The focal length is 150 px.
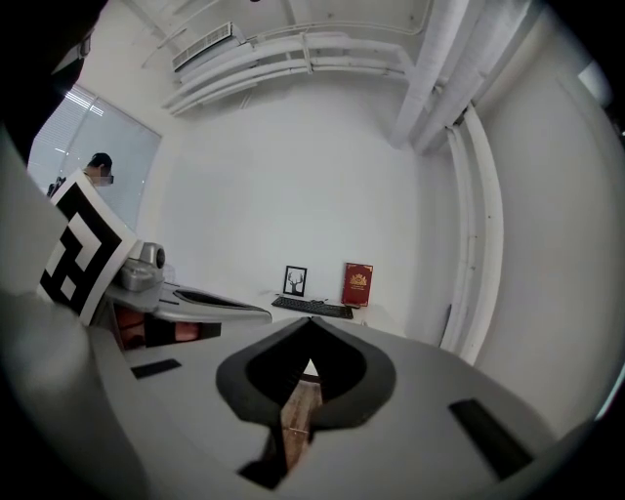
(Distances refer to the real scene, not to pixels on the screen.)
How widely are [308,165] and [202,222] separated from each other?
1111 mm

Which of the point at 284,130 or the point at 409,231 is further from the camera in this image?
the point at 284,130

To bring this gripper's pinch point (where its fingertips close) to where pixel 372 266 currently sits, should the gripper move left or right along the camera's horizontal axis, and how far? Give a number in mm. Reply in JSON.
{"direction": "right", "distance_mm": 401}

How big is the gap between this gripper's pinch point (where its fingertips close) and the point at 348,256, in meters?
0.919

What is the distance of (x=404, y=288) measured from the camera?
91.0 centimetres

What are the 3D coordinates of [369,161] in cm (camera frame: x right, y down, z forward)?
(43.9, -65.4, 99.7)

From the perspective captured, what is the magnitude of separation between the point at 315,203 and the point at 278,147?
63.9 cm

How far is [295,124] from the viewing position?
44.14 inches

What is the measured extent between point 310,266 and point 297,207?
1.444ft

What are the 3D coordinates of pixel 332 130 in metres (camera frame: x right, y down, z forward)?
(0.173, -0.993, 1.060)

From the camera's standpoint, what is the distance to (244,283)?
1110 mm

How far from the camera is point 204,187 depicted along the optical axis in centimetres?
125.0

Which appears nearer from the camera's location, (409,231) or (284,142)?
(409,231)

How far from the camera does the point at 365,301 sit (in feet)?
2.967

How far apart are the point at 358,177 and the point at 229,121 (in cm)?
161.0

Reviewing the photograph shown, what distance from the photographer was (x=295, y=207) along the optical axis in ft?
3.522

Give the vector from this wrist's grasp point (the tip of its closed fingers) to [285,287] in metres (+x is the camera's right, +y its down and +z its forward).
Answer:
(-0.184, 0.239, 0.929)

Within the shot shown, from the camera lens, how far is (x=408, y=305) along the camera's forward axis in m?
0.896

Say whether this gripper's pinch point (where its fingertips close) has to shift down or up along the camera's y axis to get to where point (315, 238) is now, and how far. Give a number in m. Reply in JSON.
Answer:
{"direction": "up", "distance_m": 0.112}

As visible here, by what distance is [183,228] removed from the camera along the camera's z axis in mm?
1278

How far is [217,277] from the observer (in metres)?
1.163

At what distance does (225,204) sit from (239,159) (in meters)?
0.455

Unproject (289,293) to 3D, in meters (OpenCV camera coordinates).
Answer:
(-0.162, 0.332, 1.024)

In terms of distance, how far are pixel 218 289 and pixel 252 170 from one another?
1.094 metres
